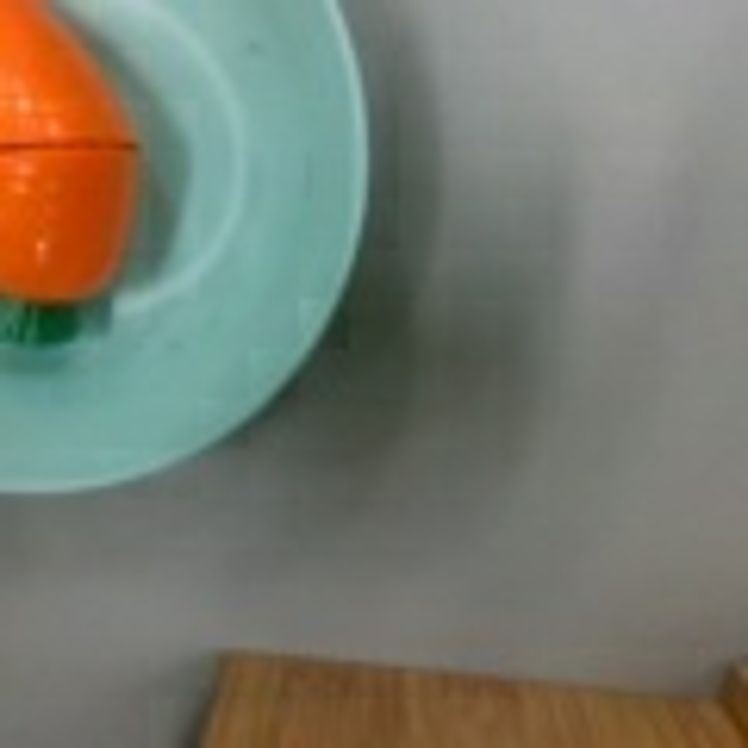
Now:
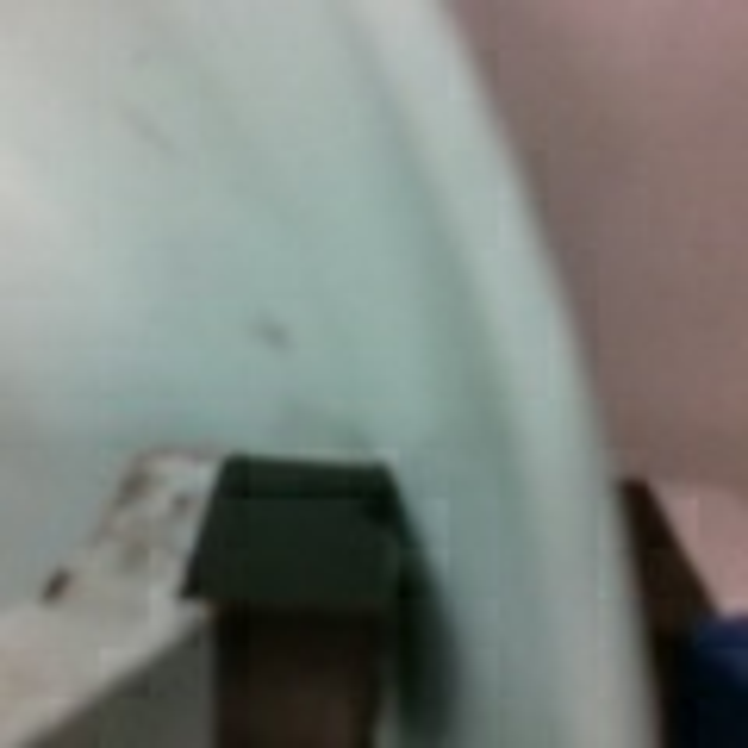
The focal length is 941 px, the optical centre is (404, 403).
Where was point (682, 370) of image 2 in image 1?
[438, 59]
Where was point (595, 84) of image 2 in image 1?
out of view
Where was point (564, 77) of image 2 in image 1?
out of view
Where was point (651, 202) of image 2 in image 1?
out of view
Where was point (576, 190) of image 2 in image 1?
out of view
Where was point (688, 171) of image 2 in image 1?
out of view
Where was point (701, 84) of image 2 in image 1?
out of view
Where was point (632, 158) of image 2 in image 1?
out of view
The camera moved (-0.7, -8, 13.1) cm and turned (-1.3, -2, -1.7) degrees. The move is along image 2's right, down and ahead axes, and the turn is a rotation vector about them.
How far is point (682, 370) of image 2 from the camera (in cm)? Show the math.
Same point in image 1: (438, 59)
Lens distortion: small
Corrected for the turn = (438, 59) rotated by (1.3, 2, 1.7) degrees = (482, 36)
Shift in y = 36 - 370 = -334 px
Pixels from centre = 36 - 403 = -367 px
Depth = (focal length · move down - pixels from centre · move ahead) / shift = (941 · (-8) - (-367) · 13.1) / (-334) = (-7528 - (-4807.7)) / (-334) = -2720.3 / (-334) = 8.1 cm
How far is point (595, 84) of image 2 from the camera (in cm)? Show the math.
Same point in image 1: out of view, so can't triangulate
Depth by eye ≈ 7.7 cm
